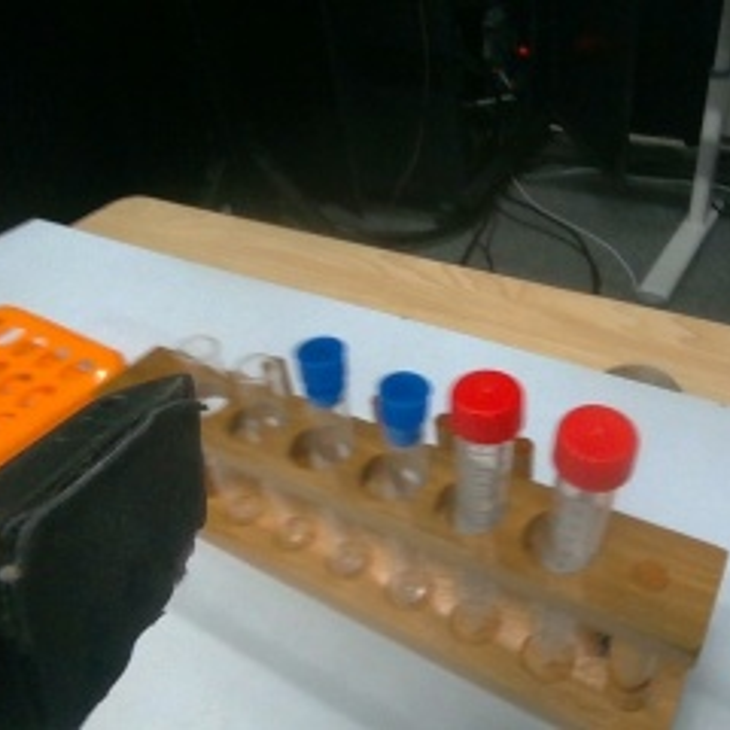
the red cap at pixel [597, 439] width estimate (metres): 0.018
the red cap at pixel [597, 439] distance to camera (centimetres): 16.5
